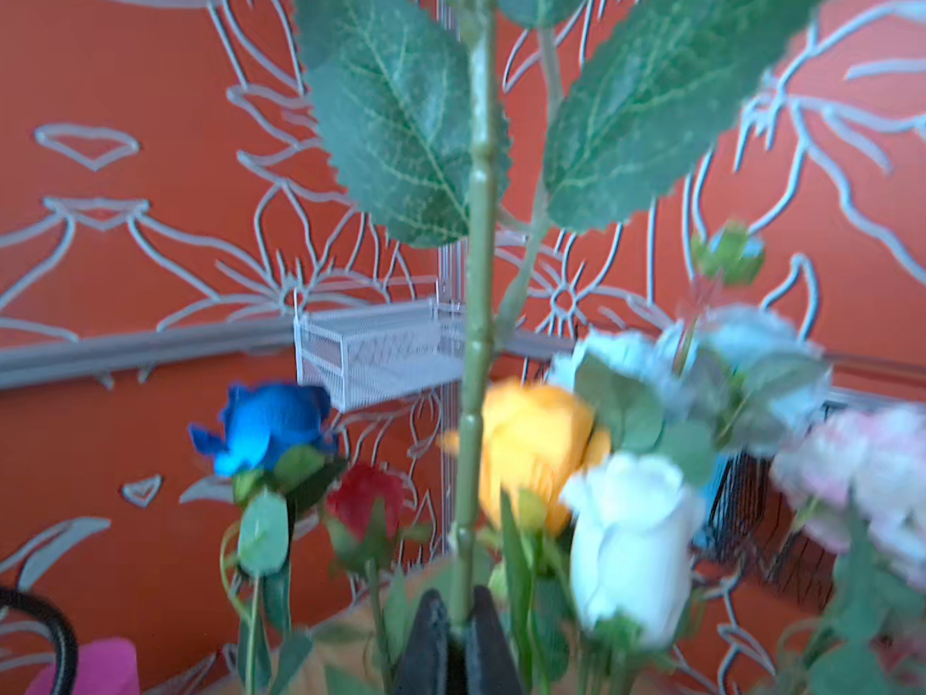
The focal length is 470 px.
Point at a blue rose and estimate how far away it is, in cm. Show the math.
Pixel: (273, 417)
Endpoints: (254, 387), (270, 468)
Span in pixels = sqrt((270 - 254)^2 + (468 - 387)^2) = 83 px
Actual span: about 3.8 cm
Distance = focal length * actual span / span in pixels = 470 * 3.8 / 83 = 21.5 cm
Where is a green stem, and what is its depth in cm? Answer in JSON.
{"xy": [371, 568], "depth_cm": 28.7}
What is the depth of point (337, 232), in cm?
68.2
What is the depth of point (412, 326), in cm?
60.1
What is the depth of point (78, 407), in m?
0.513
